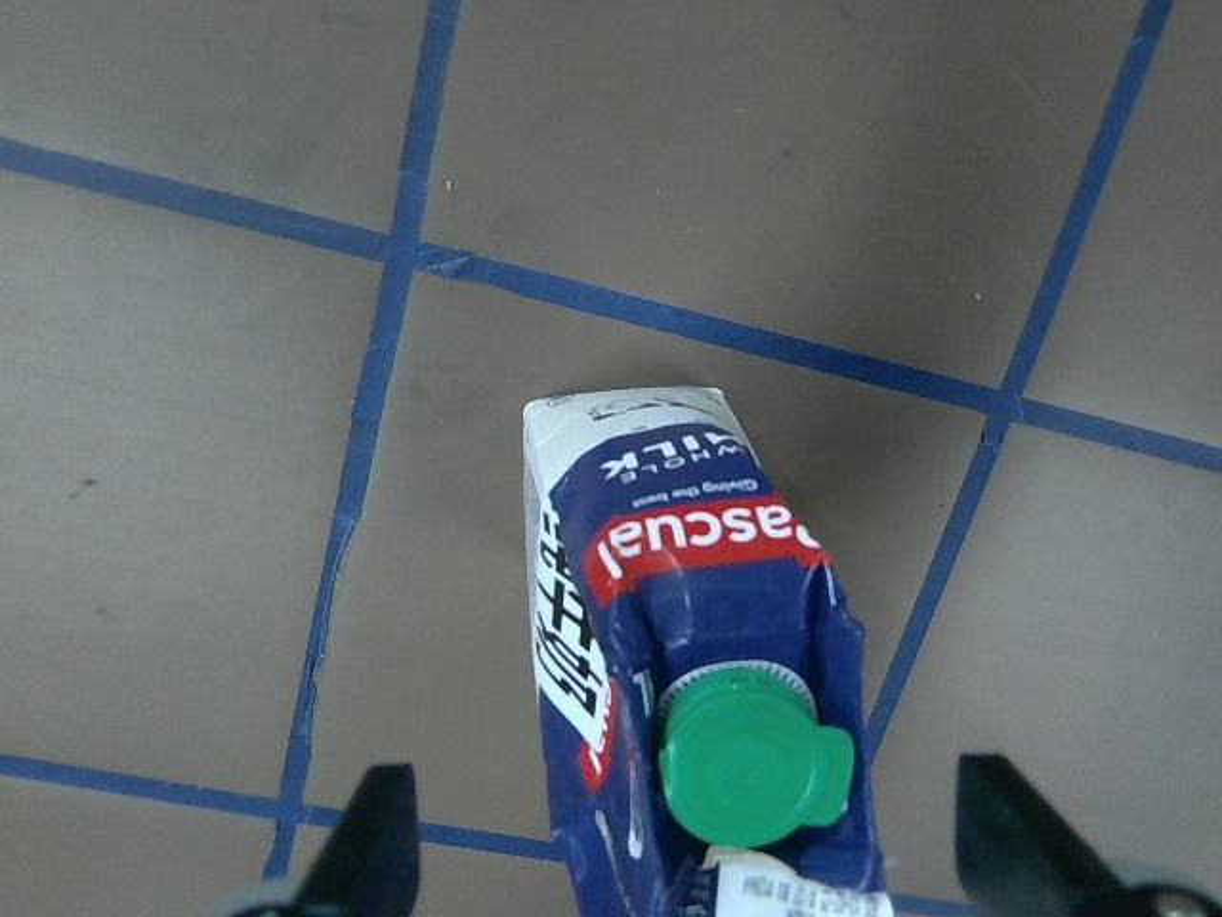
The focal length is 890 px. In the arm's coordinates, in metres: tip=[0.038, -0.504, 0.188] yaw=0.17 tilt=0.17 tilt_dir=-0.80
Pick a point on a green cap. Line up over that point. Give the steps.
Green cap: pixel (753, 768)
Where the gripper would land: (680, 780)
Error right in the picture ≈ 0.012 m
Error up in the picture ≈ 0.005 m
Picture right, in the arm's axes = (cos(yaw), sin(yaw)) = (cos(0.17), sin(0.17)) = (0.986, 0.169)
Picture up, in the arm's axes = (-sin(yaw), cos(yaw)) = (-0.169, 0.986)
Move = error right × picture right + error up × picture up = 0.012 × (0.986, 0.169) + 0.005 × (-0.169, 0.986) = (0.011, 0.007) m
Goal = tip + move = (0.038, -0.504) + (0.011, 0.007) = (0.049, -0.497) m
Length of the move = √(0.011² + 0.007²) = 0.013 m
Lined up to begin with (within 0.02 m)? 0.013 < 0.02, so yes
